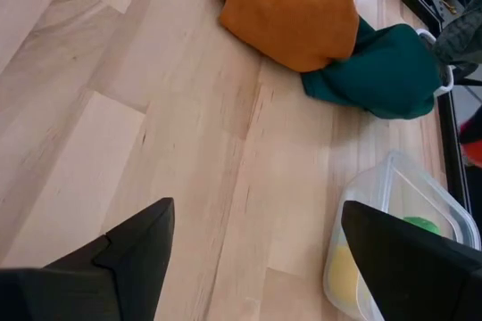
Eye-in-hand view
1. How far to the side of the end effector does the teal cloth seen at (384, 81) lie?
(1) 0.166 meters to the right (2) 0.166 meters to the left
(1) 0.166 meters to the right
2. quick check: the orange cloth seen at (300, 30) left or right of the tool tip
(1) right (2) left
(1) right
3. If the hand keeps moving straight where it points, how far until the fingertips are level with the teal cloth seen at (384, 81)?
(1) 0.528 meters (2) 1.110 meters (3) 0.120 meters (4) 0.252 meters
(4) 0.252 meters
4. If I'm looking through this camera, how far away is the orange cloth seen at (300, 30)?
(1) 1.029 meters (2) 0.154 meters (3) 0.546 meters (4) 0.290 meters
(4) 0.290 meters
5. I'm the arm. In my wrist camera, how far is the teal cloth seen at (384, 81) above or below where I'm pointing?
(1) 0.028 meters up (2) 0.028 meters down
(1) 0.028 meters up
